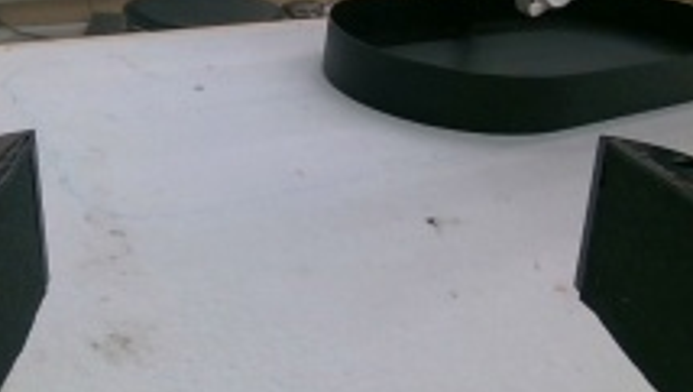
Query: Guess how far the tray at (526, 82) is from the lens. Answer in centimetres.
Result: Looks like 34.5 cm.
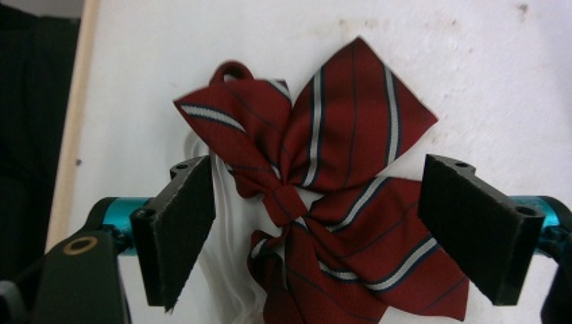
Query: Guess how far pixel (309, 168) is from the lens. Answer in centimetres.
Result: Looks like 14.1 cm.
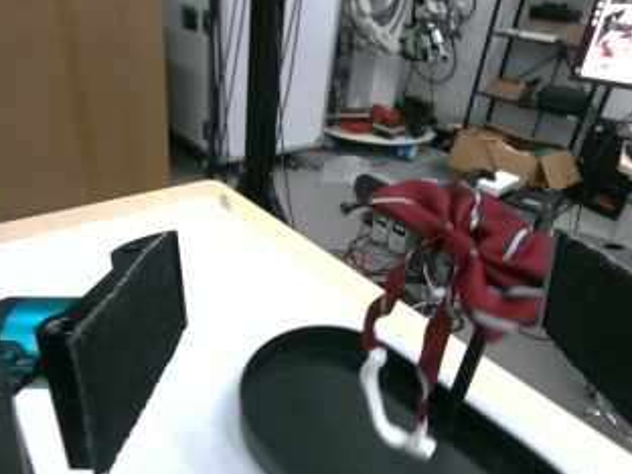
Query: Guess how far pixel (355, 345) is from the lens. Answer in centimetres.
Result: Looks like 42.7 cm.
